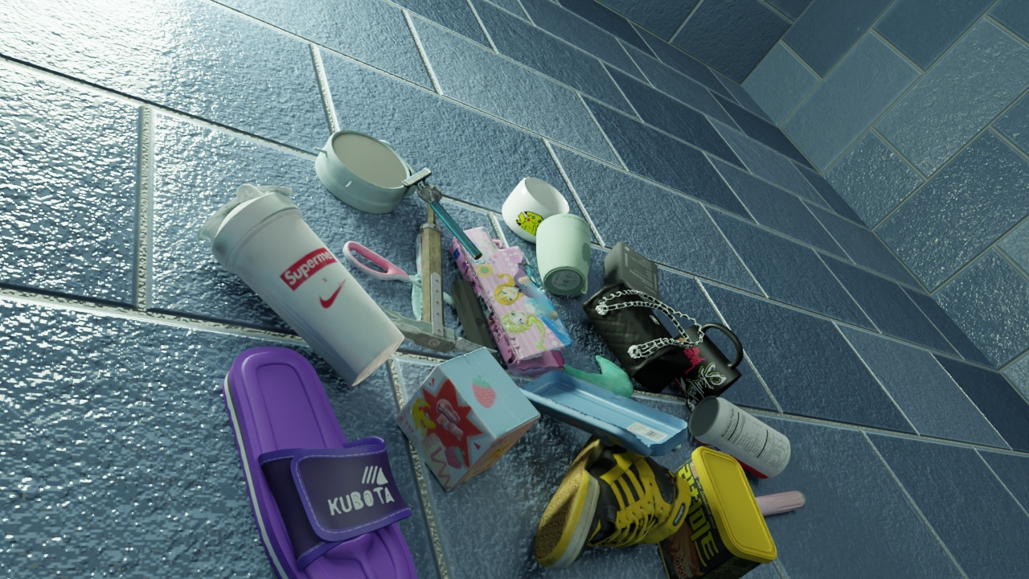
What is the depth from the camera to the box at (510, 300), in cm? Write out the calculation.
Edge pixels: (471, 228), (549, 371)
Actual span parallel to the image plane ≈ 21.1 cm
Apparent span = √((549 - 471)² + (371 - 228)²) = 163 px
Focal length ≈ 740 px
Distance from the camera = focal length × actual span / apparent span = 740 × 21.1 / 163 = 95.8 cm
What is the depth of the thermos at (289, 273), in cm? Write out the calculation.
Edge pixels: (229, 201), (387, 359)
Actual span parallel to the image plane ≈ 22.4 cm
Apparent span = √((387 - 229)² + (359 - 201)²) = 223 px
Distance from the camera = focal length × actual span / apparent span = 740 × 22.4 / 223 = 74.3 cm
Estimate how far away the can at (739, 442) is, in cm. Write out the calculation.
Edge pixels: (693, 409), (787, 465)
Actual span parallel to the image plane ≈ 15.4 cm
Apparent span = √((787 - 693)² + (465 - 409)²) = 109 px
Distance from the camera = focal length × actual span / apparent span = 740 × 15.4 / 109 = 104.6 cm
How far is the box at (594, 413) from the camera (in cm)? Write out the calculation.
Edge pixels: (526, 383), (679, 443)
Actual span parallel to the image plane ≈ 17.9 cm
Apparent span = √((679 - 526)² + (443 - 383)²) = 164 px
Distance from the camera = focal length × actual span / apparent span = 740 × 17.9 / 164 = 80.8 cm
